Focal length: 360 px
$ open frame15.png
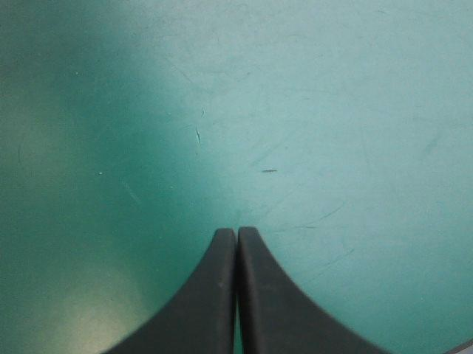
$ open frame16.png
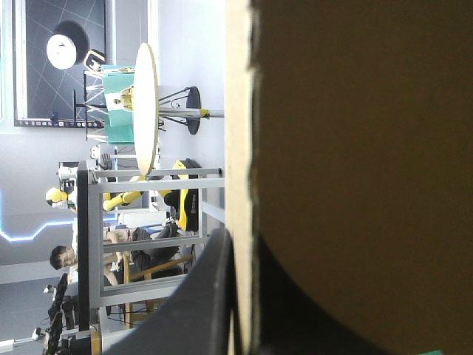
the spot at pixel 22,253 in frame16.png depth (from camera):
460 centimetres
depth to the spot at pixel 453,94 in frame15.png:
23 centimetres
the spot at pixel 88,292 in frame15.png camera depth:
21 centimetres
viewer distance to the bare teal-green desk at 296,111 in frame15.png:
23 centimetres
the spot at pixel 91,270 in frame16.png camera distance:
196 centimetres
